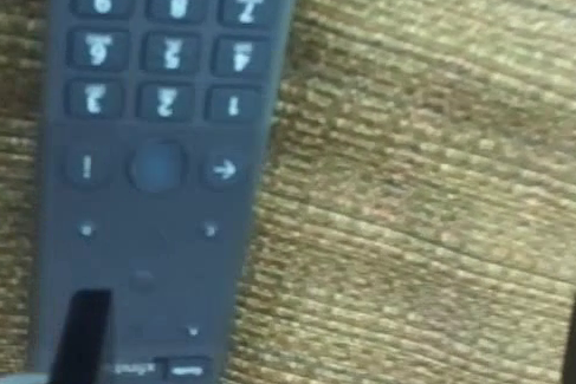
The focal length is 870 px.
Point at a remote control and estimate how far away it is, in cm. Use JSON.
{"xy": [168, 77], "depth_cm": 16.1}
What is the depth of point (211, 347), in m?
0.195
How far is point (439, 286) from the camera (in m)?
0.217
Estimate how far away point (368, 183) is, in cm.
20.1
